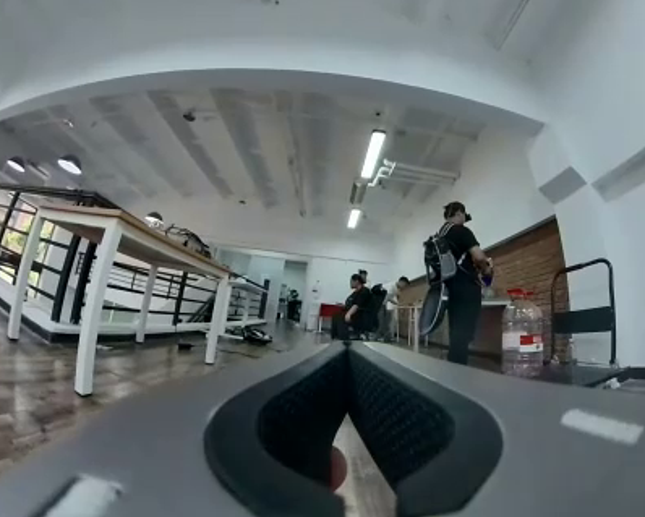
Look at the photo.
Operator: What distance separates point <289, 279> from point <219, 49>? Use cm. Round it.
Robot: 2018
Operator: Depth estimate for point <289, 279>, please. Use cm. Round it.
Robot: 2443
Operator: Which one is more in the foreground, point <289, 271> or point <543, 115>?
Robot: point <543, 115>
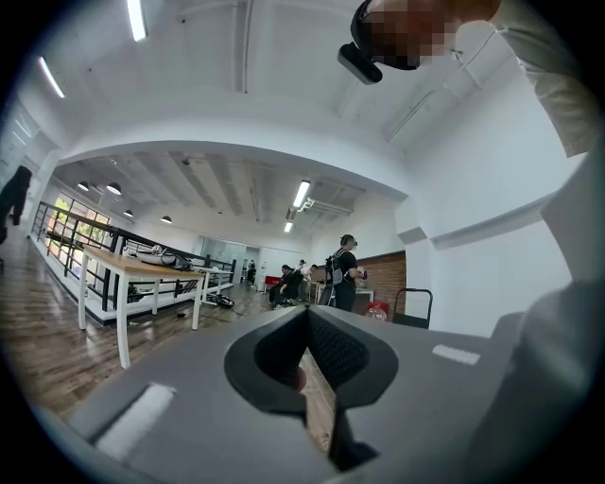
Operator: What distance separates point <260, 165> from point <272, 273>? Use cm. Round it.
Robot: 1597
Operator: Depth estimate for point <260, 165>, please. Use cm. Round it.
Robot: 1188
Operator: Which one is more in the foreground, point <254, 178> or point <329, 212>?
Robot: point <254, 178>
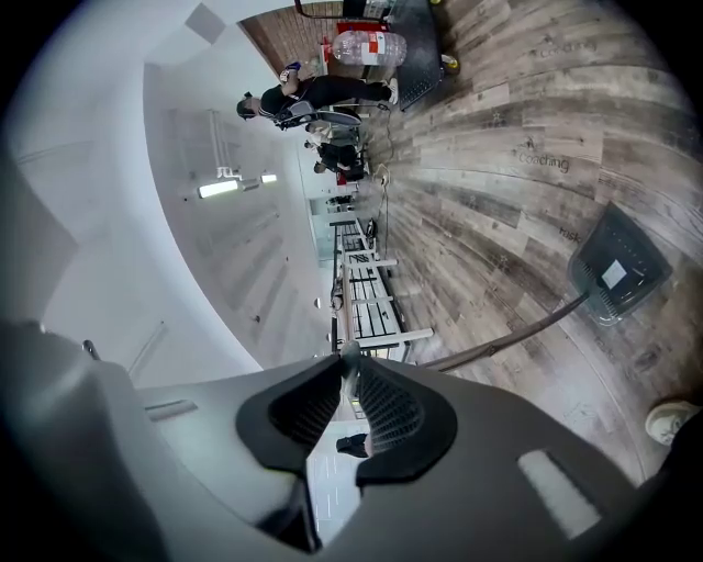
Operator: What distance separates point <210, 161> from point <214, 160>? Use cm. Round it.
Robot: 34
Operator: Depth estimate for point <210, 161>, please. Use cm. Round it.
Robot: 845
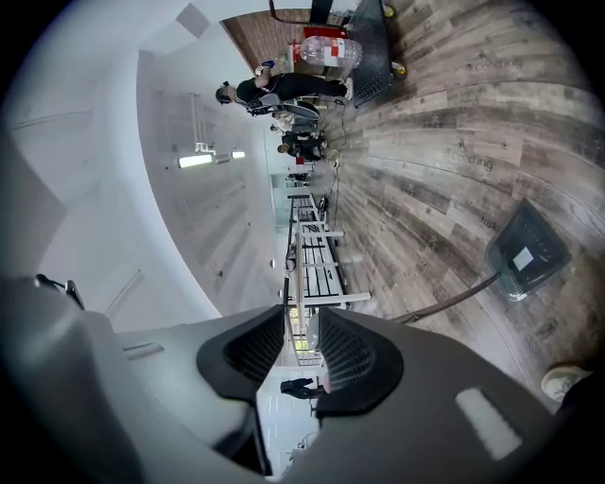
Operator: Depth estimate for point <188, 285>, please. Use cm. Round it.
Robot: 671
